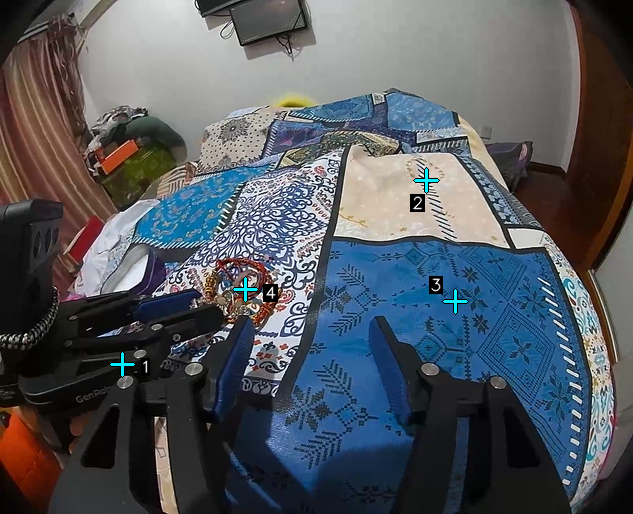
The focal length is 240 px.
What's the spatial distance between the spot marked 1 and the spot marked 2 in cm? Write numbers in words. thirty-three centimetres
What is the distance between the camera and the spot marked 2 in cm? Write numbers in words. twenty-six centimetres
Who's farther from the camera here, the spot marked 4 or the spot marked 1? the spot marked 4
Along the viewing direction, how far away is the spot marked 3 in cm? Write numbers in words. thirteen centimetres
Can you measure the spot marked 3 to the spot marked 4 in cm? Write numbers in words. fifteen centimetres
